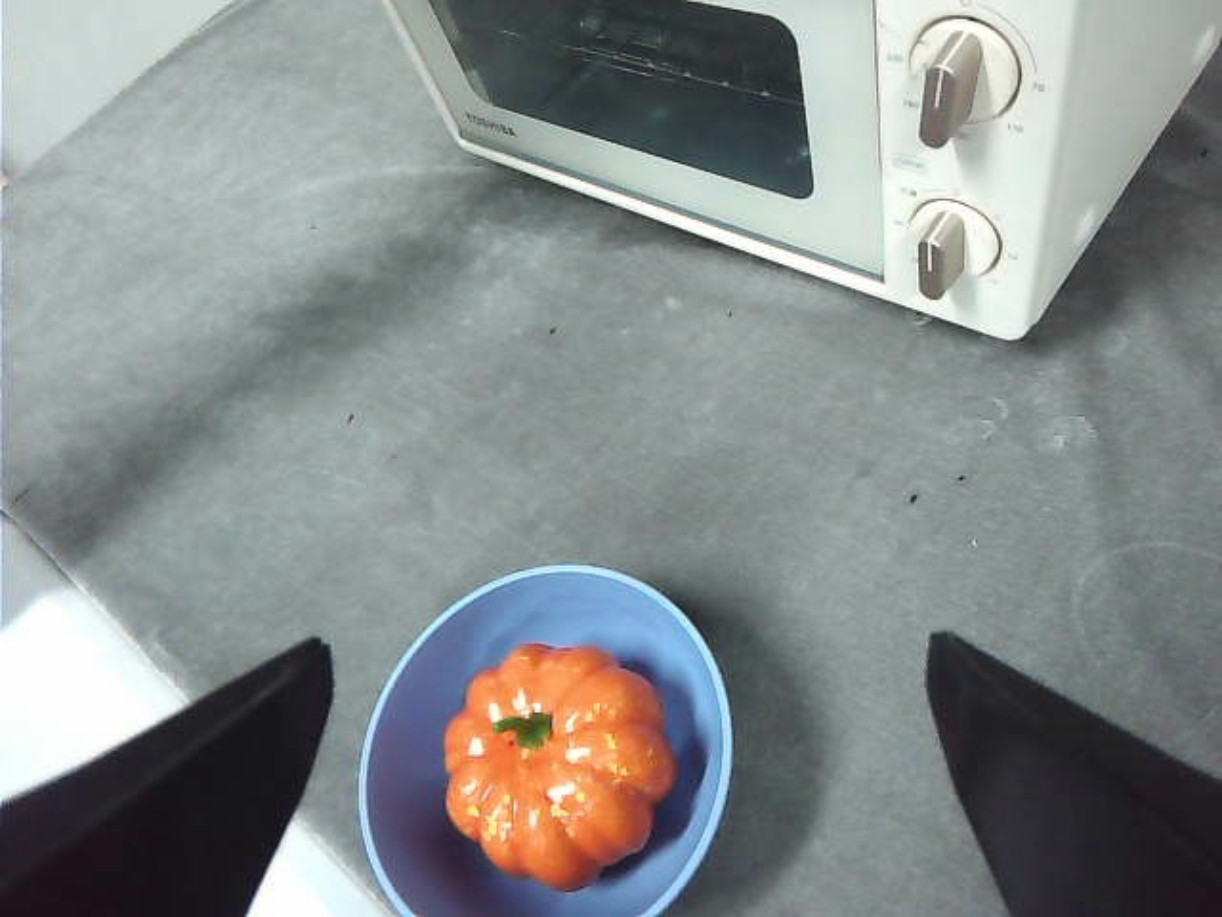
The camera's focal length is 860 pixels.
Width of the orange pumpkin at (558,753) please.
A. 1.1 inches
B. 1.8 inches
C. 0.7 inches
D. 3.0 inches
D
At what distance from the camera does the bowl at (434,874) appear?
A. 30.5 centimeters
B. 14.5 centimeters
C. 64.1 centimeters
A
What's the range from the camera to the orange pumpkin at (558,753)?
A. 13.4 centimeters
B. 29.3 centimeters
B
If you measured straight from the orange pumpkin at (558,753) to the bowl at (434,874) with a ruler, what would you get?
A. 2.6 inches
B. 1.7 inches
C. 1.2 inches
A
